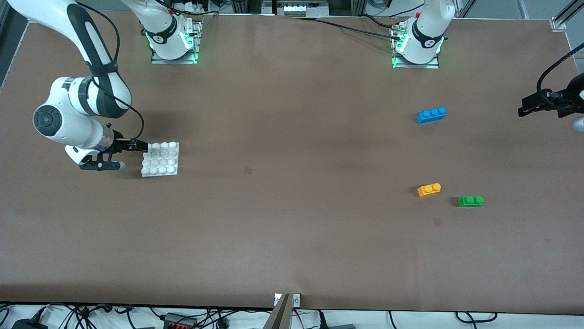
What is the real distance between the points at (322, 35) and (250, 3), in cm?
141.2
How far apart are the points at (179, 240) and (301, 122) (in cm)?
62.4
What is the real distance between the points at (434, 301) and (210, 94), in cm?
110.9
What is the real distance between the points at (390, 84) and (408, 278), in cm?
74.8
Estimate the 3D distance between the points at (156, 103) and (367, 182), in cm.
88.8
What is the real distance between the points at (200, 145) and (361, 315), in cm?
82.6
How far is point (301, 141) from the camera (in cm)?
114.9
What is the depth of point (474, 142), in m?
1.14
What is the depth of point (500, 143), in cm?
114.2
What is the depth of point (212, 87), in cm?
122.8
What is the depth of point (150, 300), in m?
0.97
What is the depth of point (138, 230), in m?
1.04
